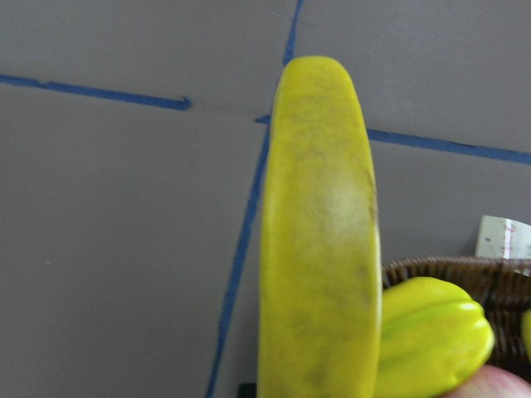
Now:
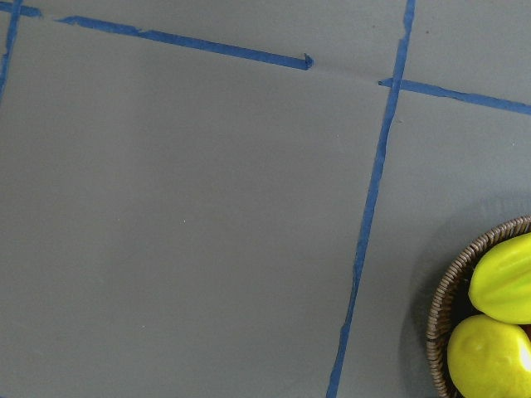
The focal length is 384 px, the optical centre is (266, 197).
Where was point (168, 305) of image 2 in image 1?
[15, 360]
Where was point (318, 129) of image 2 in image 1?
[190, 168]
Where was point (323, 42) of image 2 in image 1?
[202, 84]
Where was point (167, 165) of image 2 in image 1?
[39, 206]
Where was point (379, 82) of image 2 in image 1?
[256, 120]
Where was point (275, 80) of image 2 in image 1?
[153, 121]
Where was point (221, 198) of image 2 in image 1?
[86, 240]
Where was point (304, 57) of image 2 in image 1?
[183, 99]
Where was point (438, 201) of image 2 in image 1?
hidden
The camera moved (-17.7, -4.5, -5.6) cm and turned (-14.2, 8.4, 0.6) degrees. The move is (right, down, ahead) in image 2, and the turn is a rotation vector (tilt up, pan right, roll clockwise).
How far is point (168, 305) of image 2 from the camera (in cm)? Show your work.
In image 1: (15, 360)
Lens distortion: small
Corrected for the turn = (15, 360) rotated by (14.2, -8.4, -0.6) degrees = (-49, 271)
Disparity in x = -49 − 168 = -217 px
Pixels from centre = -49 − 266 = -315 px
Depth = (focal length × move right − pixels from centre × move ahead) ÷ disparity = (384 × (-17.7) − (-315) × (-5.6)) ÷ (-217) = (-6796.8 − 1764) ÷ (-217) = -8560.8 ÷ (-217) = 39.5 cm
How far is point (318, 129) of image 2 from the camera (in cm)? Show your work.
In image 1: (190, 168)
Lens distortion: small
Corrected for the turn = (190, 168) rotated by (14.2, -8.4, -0.6) degrees = (122, 66)
Disparity in x = 122 − 318 = -196 px
Pixels from centre = 122 − 266 = -144 px
Depth = (focal length × move right − pixels from centre × move ahead) ÷ disparity = (384 × (-17.7) − (-144) × (-5.6)) ÷ (-196) = (-6796.8 − 806.4) ÷ (-196) = -7603.2 ÷ (-196) = 38.8 cm
